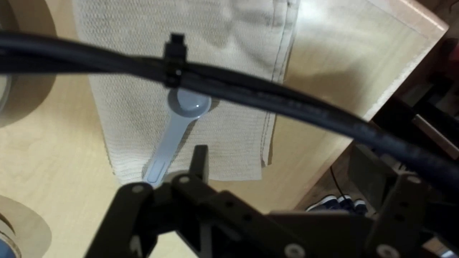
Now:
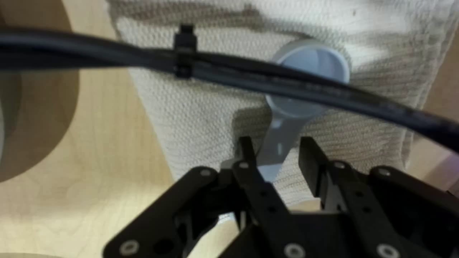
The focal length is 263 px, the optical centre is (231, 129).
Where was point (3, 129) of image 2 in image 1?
[0, 96]
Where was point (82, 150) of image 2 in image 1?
[47, 118]
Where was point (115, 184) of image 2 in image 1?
[65, 145]
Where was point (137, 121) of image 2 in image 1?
[88, 105]
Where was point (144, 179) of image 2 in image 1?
[87, 145]
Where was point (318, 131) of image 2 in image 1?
[204, 129]
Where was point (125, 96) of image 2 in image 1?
[82, 88]
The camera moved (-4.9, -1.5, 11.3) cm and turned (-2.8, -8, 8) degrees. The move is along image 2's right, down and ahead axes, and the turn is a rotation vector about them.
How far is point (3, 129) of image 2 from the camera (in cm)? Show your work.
Same point in image 1: (0, 96)
Lens distortion: small
With the camera's turn undone = (0, 96) rotated by (2.8, 8, -8) degrees = (55, 114)
Parallax in x = 55 - 3 = 52 px
Pixels from centre = 55 - 231 = -176 px
Depth = (focal length * move right - pixels from centre * move ahead) / parallax = (263 * (-4.9) - (-176) * 11.3) / 52 = (-1288.7 - (-1988.8)) / 52 = 700.1 / 52 = 13.5 cm
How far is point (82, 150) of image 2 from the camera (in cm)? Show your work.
Same point in image 1: (47, 118)
Lens distortion: small
With the camera's turn undone = (47, 118) rotated by (2.8, 8, -8) degrees = (96, 128)
Parallax in y = 128 - 150 = -22 px
Pixels from centre = 128 - 129 = -1 px
Depth = (focal length * move down - pixels from centre * move ahead) / parallax = (263 * (-1.5) - (-1) * 11.3) / (-22) = (-394.5 - (-11.3)) / (-22) = -383.2 / (-22) = 17.4 cm
